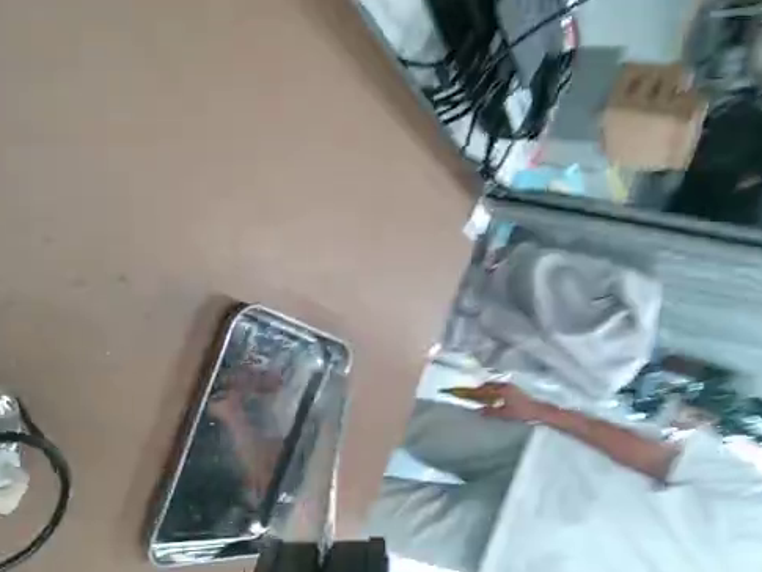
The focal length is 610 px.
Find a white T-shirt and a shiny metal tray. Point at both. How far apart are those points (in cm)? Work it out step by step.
White T-shirt: pixel (712, 561), depth ≈ 109.8 cm
Shiny metal tray: pixel (249, 478), depth ≈ 66.4 cm
Difference in the image plane ≈ 79.4 cm
Depth difference = 109.8 − 66.4 = 43.4 cm
Distance = √(difference in the image plane² + depth difference²) = √(79.4² + 43.4²) = 90.5 cm
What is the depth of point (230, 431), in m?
0.615
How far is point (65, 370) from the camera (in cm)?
44.9
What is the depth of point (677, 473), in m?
1.211
